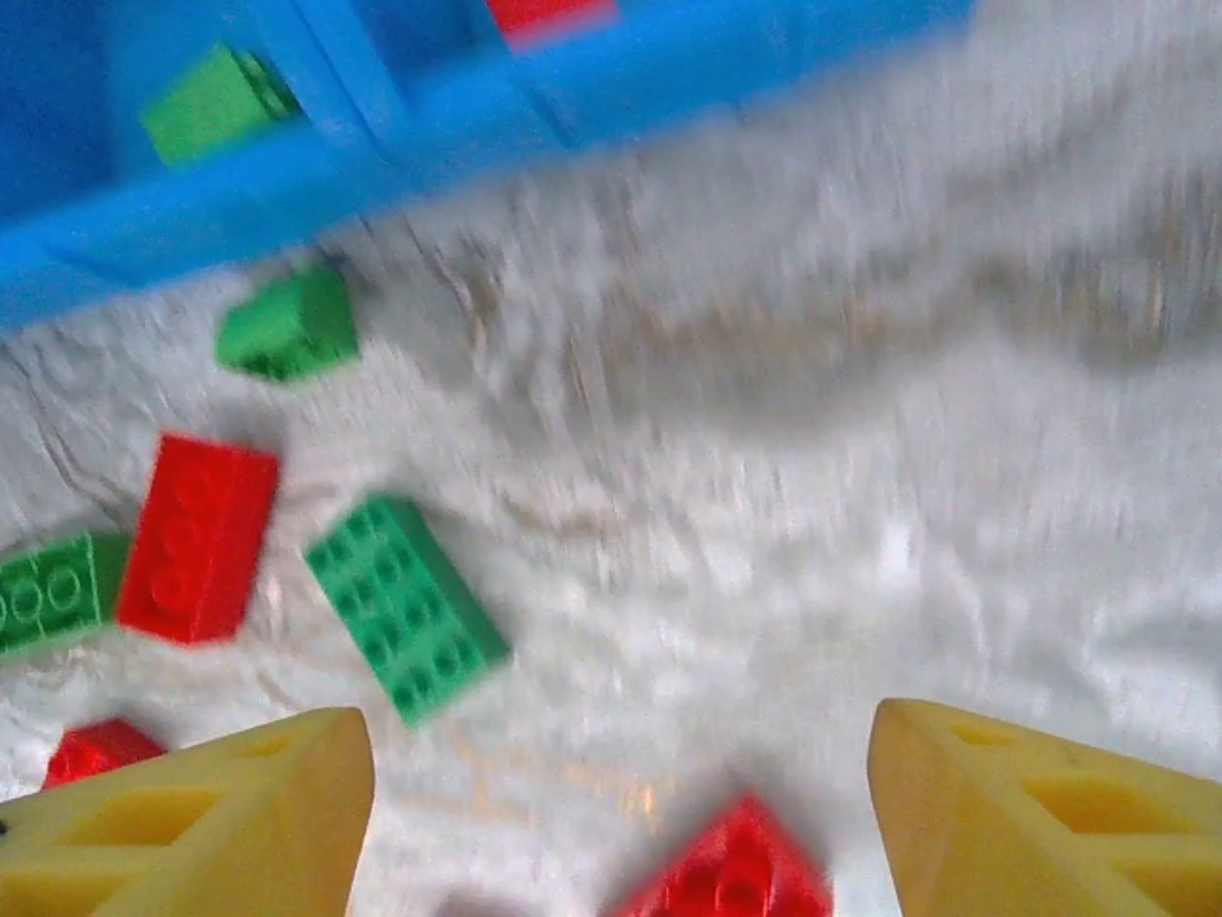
**In standard pixel coordinates, does the green brick at pixel x=426, y=639 have a smaller x-coordinate than the long red lego at pixel x=90, y=749?**
No.

**In 'from the camera, the green brick at pixel x=426, y=639 is on the ___ of the long red lego at pixel x=90, y=749', which option is incorrect, right or left?**
Left.

